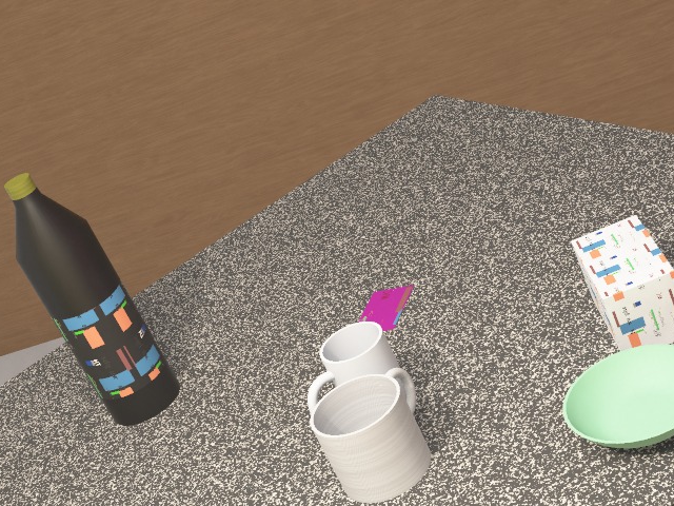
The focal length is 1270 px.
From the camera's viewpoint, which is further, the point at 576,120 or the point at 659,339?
the point at 576,120

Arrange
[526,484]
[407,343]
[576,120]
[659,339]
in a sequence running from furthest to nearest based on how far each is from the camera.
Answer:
[576,120] → [407,343] → [659,339] → [526,484]

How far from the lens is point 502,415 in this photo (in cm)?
120.1

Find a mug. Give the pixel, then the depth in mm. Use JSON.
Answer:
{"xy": [375, 448], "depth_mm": 1138}

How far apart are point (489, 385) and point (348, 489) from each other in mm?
182

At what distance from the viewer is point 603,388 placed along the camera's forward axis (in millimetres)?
1150

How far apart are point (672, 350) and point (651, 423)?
7.5 cm

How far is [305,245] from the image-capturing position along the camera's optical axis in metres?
1.699

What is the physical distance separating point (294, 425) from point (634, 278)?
0.392m

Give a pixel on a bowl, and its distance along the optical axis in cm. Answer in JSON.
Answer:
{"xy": [638, 395], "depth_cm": 113.7}

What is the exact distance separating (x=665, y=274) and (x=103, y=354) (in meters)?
0.631

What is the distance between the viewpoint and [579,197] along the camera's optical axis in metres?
1.504

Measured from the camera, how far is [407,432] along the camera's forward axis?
1.155 meters

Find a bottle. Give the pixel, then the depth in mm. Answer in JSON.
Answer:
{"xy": [90, 306], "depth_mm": 1403}

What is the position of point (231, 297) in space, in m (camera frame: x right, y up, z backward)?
(-0.138, -0.058, -1.655)

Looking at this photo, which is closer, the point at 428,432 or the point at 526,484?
the point at 526,484

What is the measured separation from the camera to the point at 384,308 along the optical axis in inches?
57.70

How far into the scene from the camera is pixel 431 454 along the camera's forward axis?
119.5 centimetres

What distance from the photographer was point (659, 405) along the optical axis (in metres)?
1.114

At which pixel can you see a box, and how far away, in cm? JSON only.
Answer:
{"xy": [633, 286], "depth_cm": 116.0}

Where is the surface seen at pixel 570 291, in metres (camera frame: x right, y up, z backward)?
(0.246, -0.041, -1.338)
